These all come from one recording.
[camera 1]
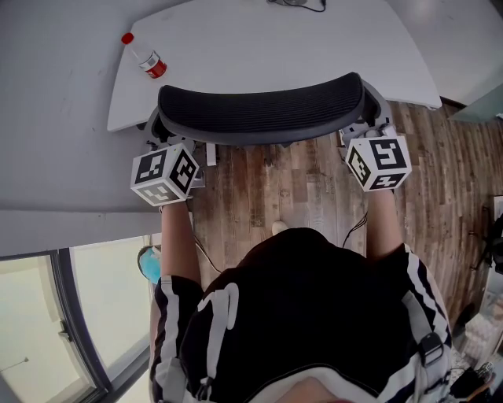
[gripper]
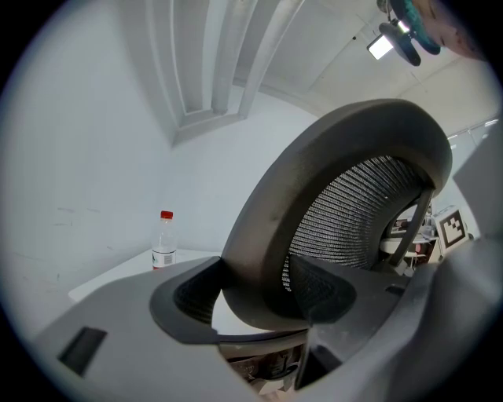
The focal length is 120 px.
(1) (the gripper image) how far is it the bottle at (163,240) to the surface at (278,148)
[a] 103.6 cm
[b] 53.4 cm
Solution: [a] 103.6 cm
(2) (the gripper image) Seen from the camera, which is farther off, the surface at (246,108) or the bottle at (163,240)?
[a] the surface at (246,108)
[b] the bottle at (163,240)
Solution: [a] the surface at (246,108)
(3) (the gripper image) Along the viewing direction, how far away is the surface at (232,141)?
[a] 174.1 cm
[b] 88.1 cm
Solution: [b] 88.1 cm
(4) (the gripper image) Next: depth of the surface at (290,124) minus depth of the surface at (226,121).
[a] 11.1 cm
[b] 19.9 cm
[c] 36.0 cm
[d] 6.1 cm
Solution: [b] 19.9 cm
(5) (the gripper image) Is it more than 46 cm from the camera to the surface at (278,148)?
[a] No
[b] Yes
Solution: [b] Yes
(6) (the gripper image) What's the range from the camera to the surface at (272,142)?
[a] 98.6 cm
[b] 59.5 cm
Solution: [a] 98.6 cm
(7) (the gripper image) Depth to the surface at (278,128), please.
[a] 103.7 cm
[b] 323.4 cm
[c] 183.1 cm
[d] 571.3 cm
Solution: [a] 103.7 cm
